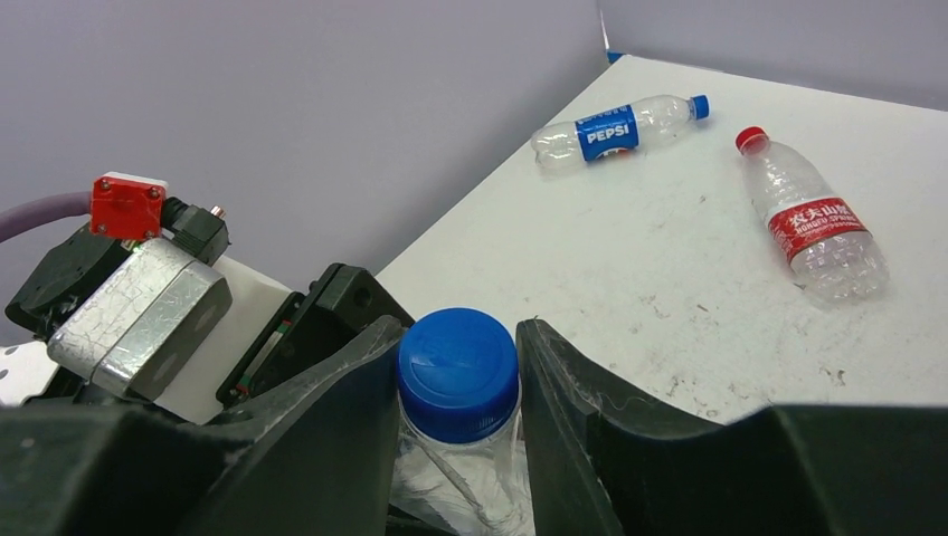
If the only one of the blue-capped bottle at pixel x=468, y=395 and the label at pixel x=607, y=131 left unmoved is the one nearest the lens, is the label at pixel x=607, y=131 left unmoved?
No
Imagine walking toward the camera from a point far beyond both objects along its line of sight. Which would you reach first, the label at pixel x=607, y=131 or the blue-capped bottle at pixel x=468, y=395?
The label
